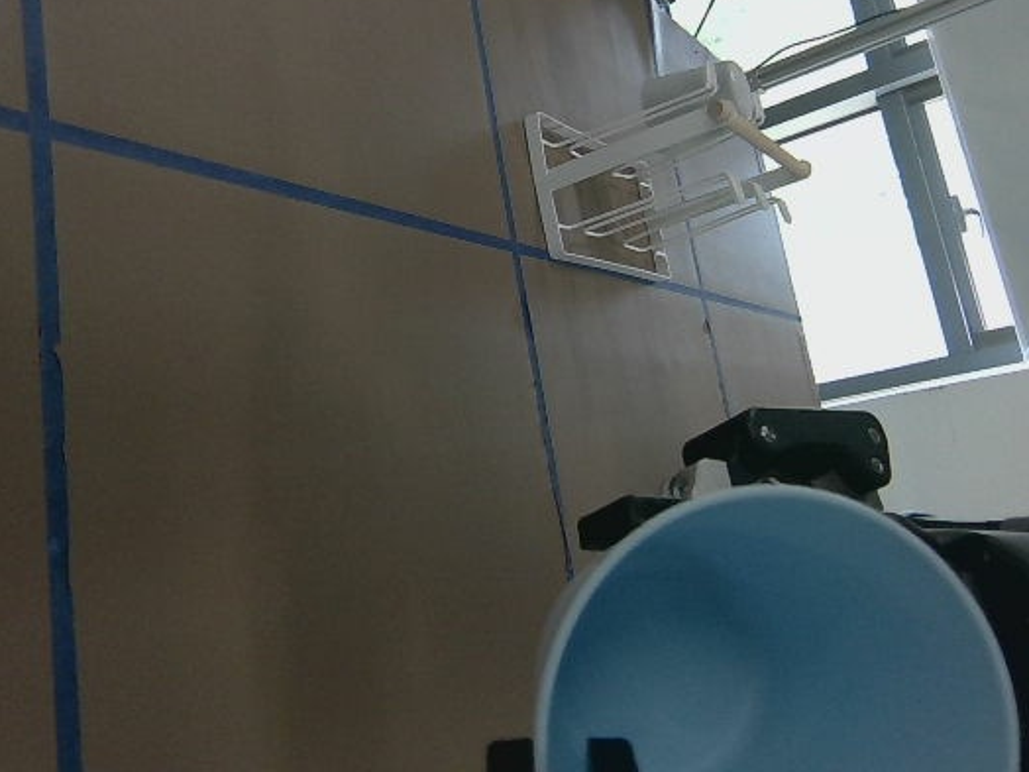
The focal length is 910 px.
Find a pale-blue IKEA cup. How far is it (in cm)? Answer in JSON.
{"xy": [768, 629], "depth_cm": 23.2}
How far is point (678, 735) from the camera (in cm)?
23.2
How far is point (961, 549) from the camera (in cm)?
26.6
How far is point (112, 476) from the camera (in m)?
0.40
